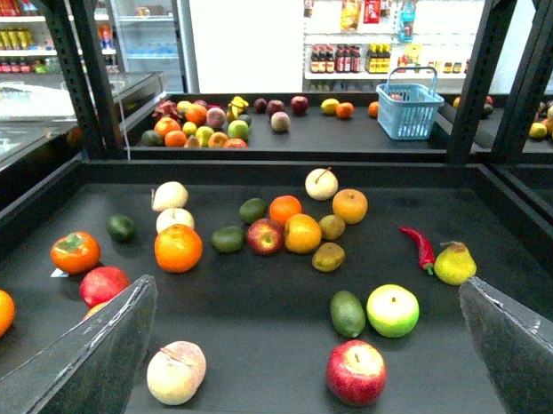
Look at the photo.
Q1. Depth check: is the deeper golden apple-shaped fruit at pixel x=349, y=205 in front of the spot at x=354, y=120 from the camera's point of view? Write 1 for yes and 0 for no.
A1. 1

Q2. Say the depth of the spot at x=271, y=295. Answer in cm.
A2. 68.1 centimetres

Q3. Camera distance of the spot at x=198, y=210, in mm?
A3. 968 millimetres

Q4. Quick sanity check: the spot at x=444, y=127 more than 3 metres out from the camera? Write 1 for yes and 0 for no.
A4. 0

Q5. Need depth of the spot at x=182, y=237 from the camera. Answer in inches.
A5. 28.0 inches

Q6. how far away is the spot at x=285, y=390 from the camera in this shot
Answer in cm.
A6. 51.4 centimetres

